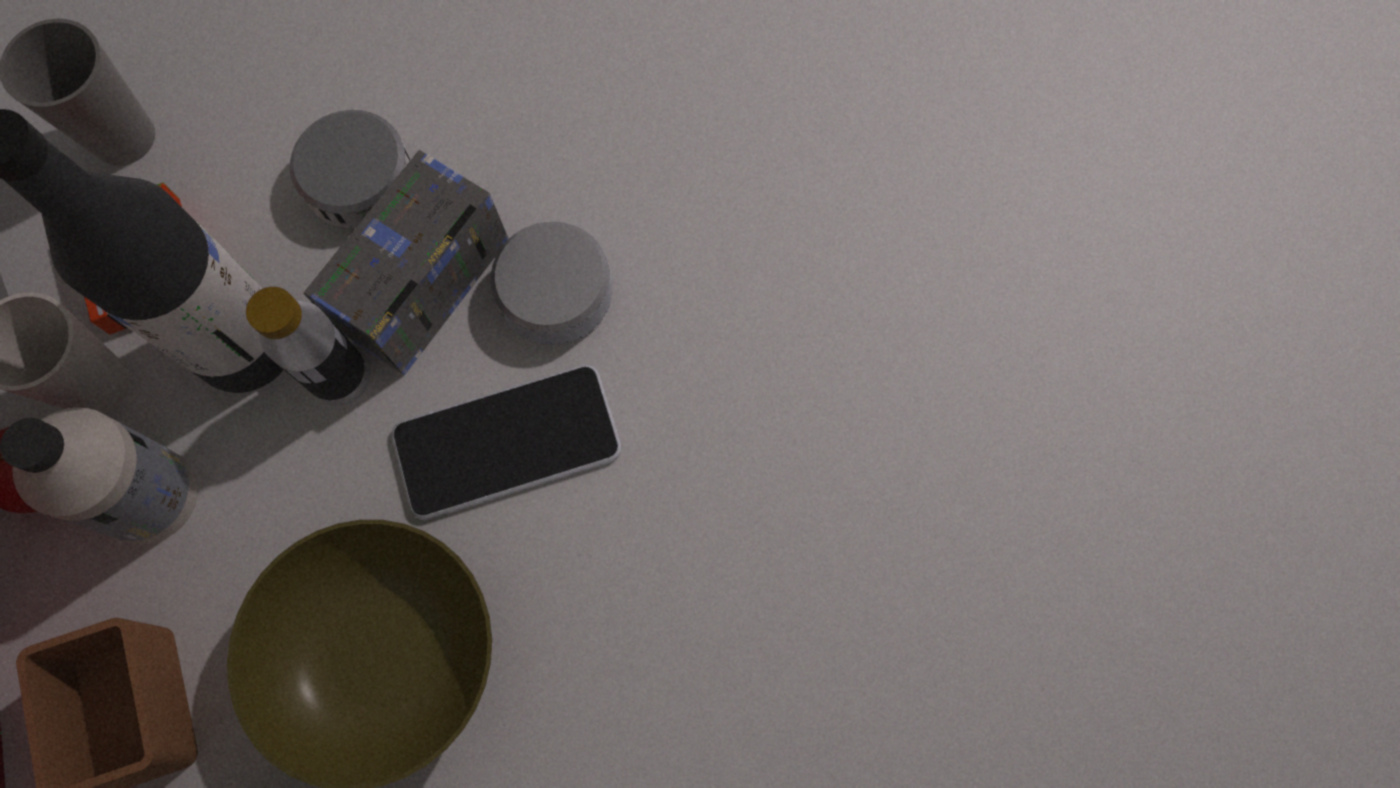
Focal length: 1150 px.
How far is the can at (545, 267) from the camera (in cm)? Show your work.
Actual size ≈ 8.9 cm
Edges: (525, 227), (580, 337)
Apparent size = √((580 - 525)² + (337 - 227)²) = 123 px
Distance = focal length · actual size / apparent size = 1150 · 8.9 / 123 = 83.2 cm
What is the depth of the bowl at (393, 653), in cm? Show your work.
Actual size ≈ 16.6 cm
Edges: (228, 653), (491, 653)
Apparent size = 491 - 228 = 263 px
Distance = focal length · actual size / apparent size = 1150 · 16.6 / 263 = 72.6 cm
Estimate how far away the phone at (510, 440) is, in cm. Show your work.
Actual size ≈ 15.2 cm
Edges: (401, 474), (609, 410)
Apparent size = √((609 - 401)² + (474 - 410)²) = 218 px
Distance = focal length · actual size / apparent size = 1150 · 15.2 / 218 = 80.2 cm
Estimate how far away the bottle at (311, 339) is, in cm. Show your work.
Actual size ≈ 4.2 cm
Edges: (283, 368), (331, 321)
Apparent size = √((331 - 283)² + (368 - 321)²) = 67 px
Distance = focal length · actual size / apparent size = 1150 · 4.2 / 67 = 72.1 cm
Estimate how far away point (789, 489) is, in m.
0.807
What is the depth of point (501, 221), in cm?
83.4
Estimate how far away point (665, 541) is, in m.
0.797
